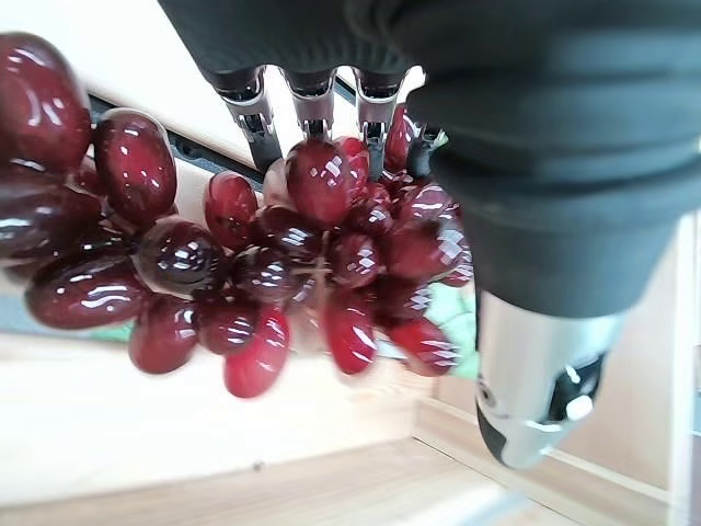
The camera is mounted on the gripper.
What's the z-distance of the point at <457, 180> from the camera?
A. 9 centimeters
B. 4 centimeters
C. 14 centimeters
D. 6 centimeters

D

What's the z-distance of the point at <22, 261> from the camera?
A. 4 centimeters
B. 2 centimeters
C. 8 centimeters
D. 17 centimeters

C

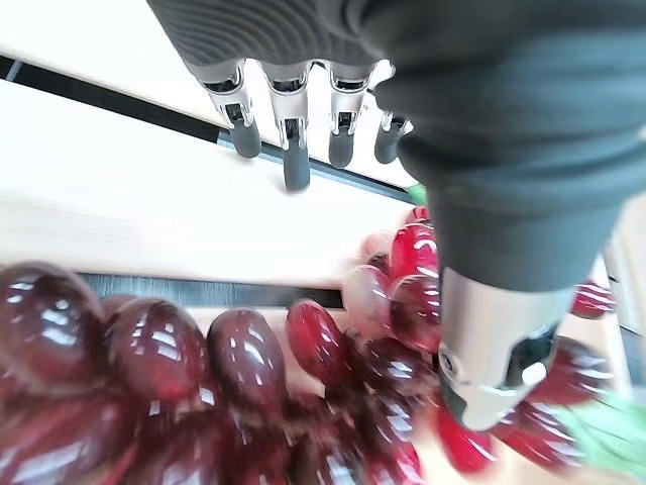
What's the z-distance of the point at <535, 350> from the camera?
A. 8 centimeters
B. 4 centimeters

A

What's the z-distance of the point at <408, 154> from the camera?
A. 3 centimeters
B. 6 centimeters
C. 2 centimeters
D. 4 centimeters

B

